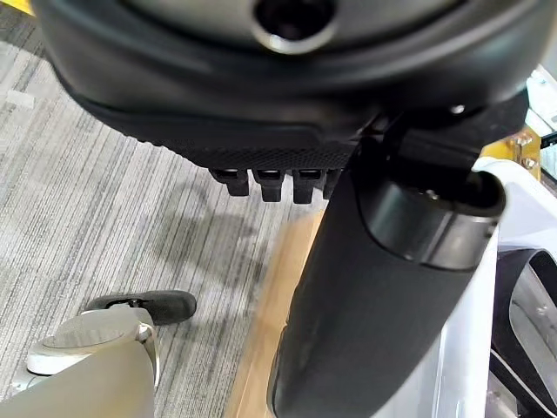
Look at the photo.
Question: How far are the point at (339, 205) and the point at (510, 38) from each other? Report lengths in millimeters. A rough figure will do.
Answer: 47

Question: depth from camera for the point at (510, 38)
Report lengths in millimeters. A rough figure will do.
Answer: 42

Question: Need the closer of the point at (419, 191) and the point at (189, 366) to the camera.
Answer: point at (419, 191)

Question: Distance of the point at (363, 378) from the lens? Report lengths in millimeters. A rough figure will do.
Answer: 90

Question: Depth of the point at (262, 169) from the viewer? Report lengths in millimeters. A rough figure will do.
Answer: 100

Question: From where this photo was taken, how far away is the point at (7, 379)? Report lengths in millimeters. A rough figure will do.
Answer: 442

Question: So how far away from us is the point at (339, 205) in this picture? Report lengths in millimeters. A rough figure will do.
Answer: 75

